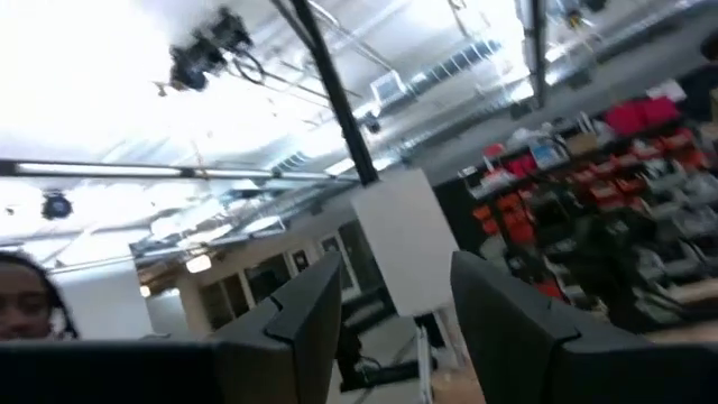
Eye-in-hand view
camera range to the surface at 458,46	3.25 metres
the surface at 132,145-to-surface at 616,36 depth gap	0.47 metres
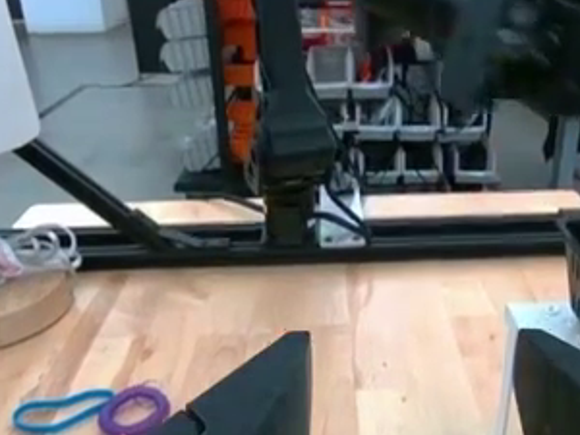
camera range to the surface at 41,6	5.31 metres
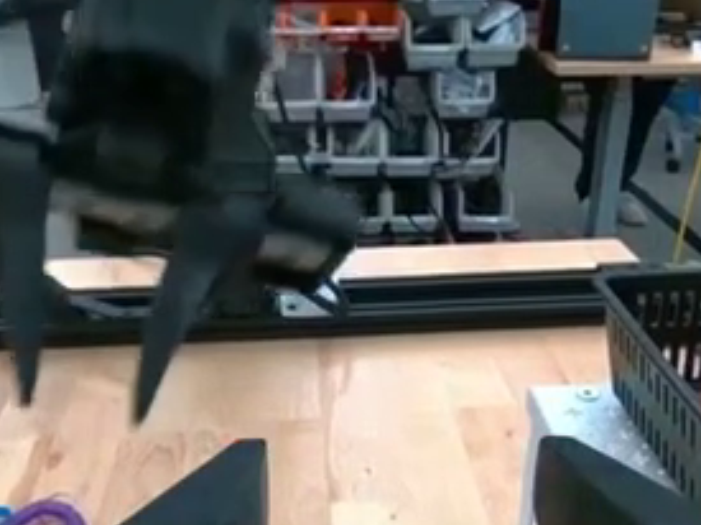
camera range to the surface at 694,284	0.34 metres
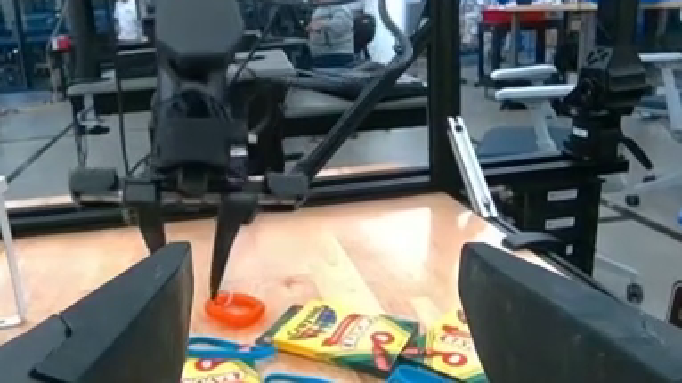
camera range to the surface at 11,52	4.57 metres
